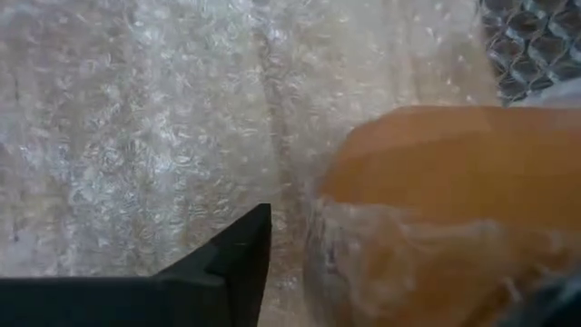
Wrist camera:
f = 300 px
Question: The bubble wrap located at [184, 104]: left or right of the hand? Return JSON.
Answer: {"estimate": "left"}

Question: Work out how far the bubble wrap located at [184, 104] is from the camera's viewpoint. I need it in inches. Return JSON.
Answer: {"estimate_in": 4.9}

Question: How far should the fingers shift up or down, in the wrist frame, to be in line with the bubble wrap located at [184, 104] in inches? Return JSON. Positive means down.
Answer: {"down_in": -1.5}

